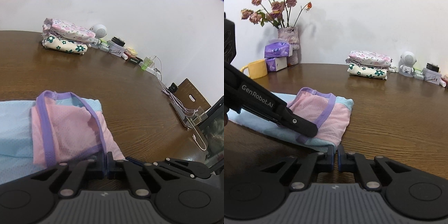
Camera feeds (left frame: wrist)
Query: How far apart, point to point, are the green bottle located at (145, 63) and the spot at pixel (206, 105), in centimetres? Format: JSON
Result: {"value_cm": 77.2}
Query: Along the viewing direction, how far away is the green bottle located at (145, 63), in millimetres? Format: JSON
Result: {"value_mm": 822}
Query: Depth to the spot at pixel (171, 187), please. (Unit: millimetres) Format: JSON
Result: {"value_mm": 58}
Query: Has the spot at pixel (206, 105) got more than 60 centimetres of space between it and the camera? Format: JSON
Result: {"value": true}
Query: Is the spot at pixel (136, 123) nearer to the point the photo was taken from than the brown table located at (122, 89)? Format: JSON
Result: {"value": true}
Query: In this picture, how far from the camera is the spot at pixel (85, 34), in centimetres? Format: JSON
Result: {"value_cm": 37.1}
